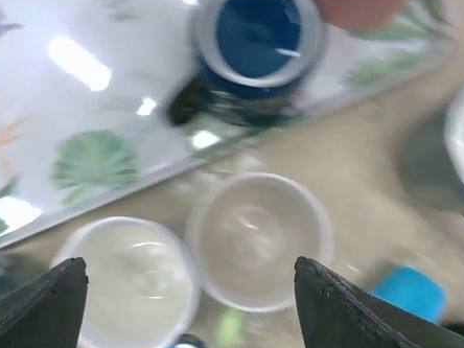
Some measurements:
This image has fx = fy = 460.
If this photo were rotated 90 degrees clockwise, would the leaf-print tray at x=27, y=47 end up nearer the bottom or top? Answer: top
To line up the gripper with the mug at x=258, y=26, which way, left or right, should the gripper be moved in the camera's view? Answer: right
